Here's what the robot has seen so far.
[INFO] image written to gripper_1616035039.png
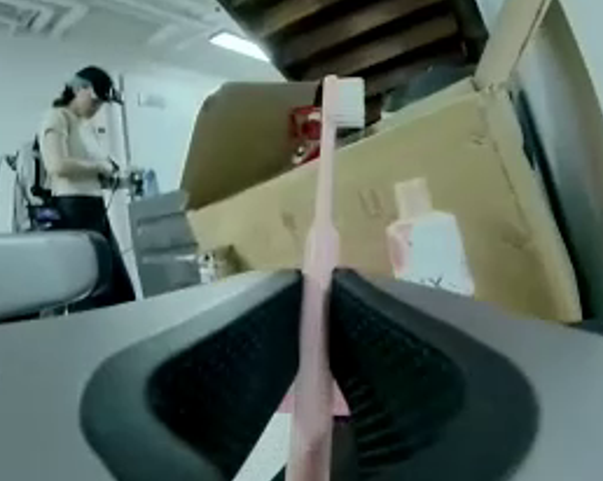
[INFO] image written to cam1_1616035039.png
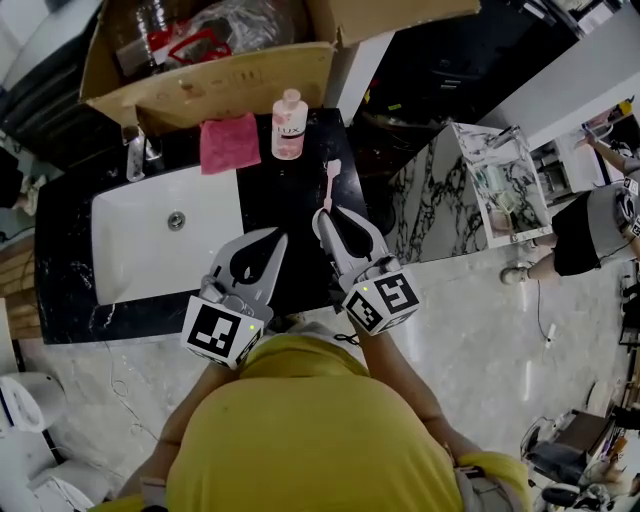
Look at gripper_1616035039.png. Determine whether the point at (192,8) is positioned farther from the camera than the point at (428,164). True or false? True.
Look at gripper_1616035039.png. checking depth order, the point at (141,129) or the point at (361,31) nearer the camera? Of the two, the point at (141,129) and the point at (361,31), the one nearest the camera is the point at (361,31).
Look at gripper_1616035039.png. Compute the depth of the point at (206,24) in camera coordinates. From the look of it, the point at (206,24) is 8.2 feet from the camera.
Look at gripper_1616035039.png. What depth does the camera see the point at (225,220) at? From the look of it, the point at (225,220) is 1.8 feet from the camera.
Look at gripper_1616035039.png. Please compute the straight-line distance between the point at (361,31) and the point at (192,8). The vector from the point at (361,31) to the point at (192,8) has a length of 4.6 feet.
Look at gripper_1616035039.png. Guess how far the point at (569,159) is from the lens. Measured from the camera, the point at (569,159) is 2.7 feet away.
